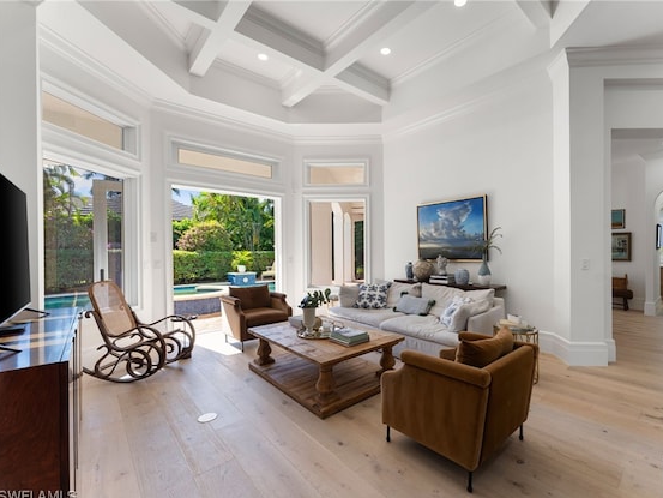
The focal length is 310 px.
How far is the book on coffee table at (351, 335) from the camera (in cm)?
305.5
